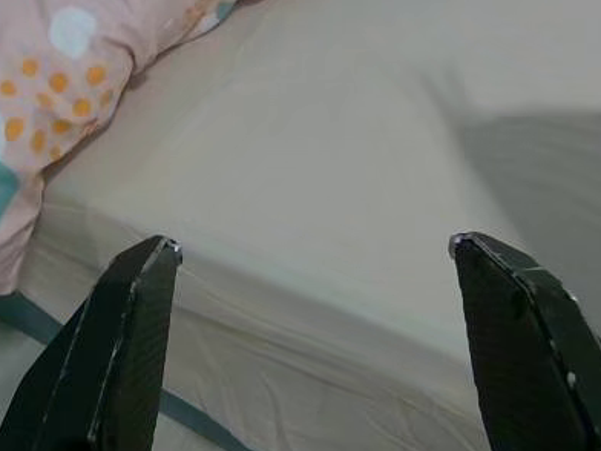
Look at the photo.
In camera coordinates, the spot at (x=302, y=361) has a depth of 46.0 centimeters.
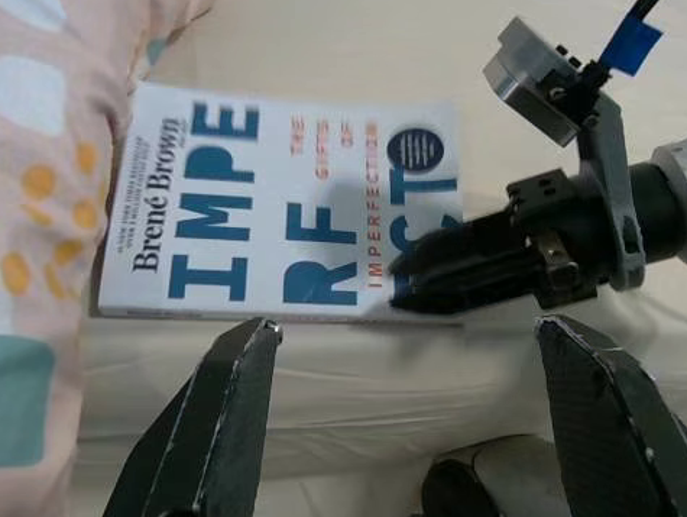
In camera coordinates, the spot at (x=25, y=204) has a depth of 24.3 centimeters.
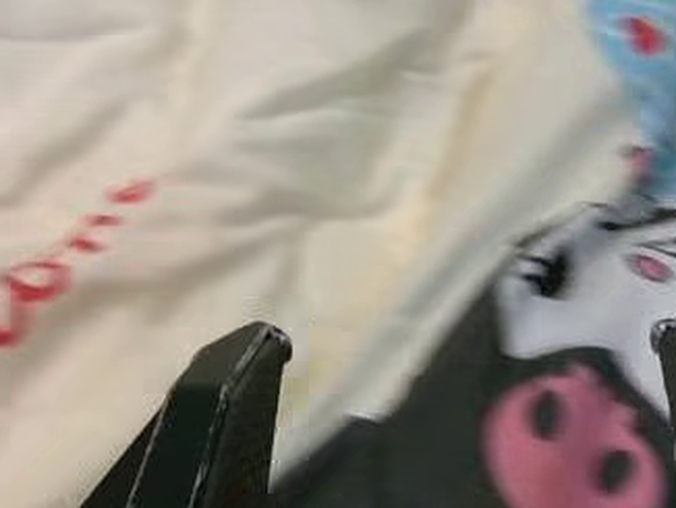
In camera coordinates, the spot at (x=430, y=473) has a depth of 17.1 centimeters.
